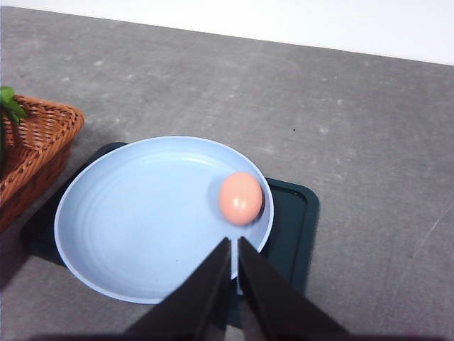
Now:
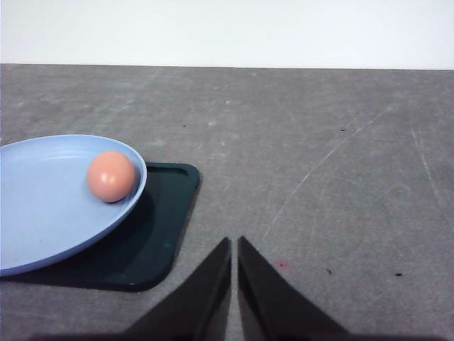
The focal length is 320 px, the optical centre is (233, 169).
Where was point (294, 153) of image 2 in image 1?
[419, 187]
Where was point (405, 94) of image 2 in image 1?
out of view
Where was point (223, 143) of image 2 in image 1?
[338, 161]
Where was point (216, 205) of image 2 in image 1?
[337, 245]
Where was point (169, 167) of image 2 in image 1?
[287, 187]
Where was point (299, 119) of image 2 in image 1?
[423, 139]
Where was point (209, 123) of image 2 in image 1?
[321, 130]
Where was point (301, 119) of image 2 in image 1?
[426, 139]
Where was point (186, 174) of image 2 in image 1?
[305, 201]
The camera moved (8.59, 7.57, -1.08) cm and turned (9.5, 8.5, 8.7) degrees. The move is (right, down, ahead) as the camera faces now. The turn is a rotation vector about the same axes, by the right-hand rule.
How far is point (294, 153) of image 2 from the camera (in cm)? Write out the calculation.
Match in image 1: (419, 187)
Lens distortion: small
With the camera's turn undone = (419, 187) rotated by (-9.5, -8.5, -8.7) degrees = (367, 214)
Shift in x = 367 - 294 = 73 px
Pixels from centre = 367 - 233 = 134 px
Depth = (focal length * move right - pixels from centre * move ahead) / shift = (320 * 8.59 - 134 * (-1.08)) / 73 = (2748.8 - (-144.72)) / 73 = 2893.52 / 73 = 39.6 cm
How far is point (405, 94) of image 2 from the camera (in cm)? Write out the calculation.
Match in image 1: out of view, so can't triangulate
Depth ≈ 56.2 cm
